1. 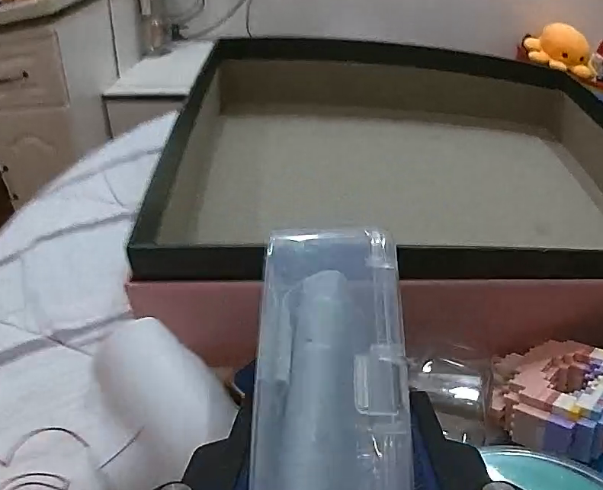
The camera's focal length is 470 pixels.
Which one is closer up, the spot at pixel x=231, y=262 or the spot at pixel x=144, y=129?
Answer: The spot at pixel x=231, y=262 is nearer.
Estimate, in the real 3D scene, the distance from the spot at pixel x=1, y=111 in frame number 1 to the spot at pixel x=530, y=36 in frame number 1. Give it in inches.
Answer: 57.6in or so.
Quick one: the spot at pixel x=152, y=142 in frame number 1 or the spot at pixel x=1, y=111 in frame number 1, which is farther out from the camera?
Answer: the spot at pixel x=1, y=111 in frame number 1
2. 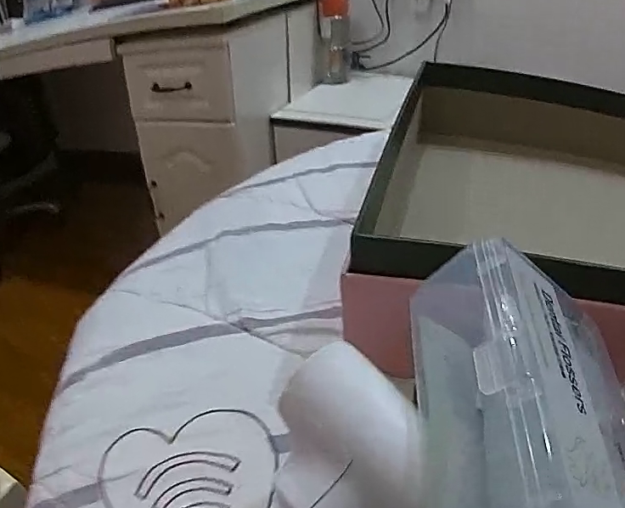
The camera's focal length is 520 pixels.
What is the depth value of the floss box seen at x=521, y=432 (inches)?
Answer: I'd say 3.7in.
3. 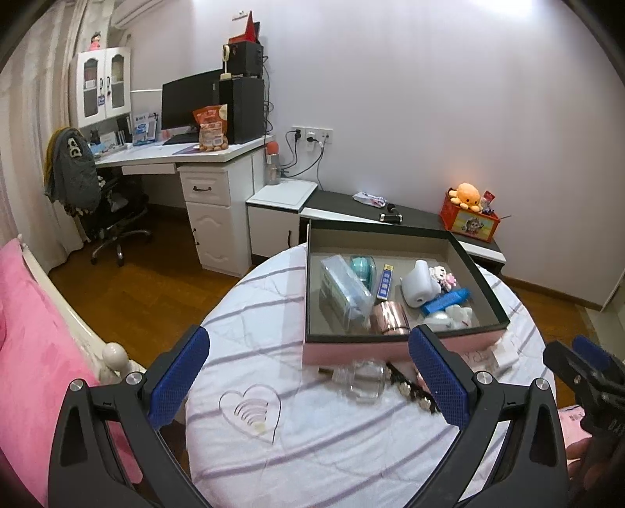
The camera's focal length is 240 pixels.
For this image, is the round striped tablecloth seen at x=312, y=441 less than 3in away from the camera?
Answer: no
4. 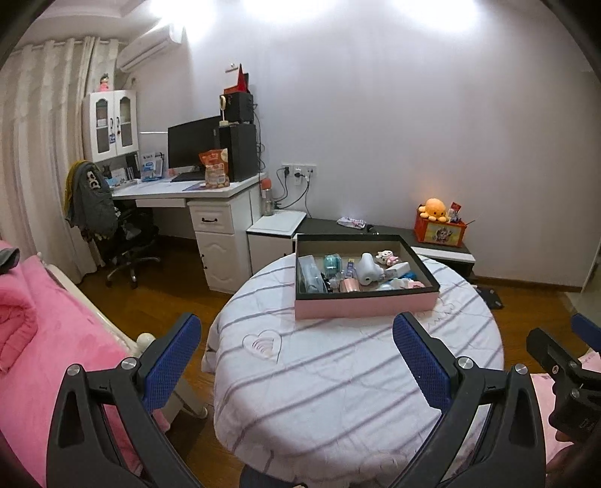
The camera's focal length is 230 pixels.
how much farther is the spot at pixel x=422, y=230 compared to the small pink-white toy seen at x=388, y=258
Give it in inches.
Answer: Just about 30.5in.
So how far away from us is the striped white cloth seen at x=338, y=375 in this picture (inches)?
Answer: The depth is 11.5in.
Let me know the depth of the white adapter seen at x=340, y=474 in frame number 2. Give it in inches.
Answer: That's 4.6in.
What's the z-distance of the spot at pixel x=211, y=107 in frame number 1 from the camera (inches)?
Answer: Somewhere near 11.8in.
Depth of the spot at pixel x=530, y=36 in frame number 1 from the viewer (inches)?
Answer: 46.9in.
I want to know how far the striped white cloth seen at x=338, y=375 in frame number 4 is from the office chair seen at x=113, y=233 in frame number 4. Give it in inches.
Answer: 66.1in
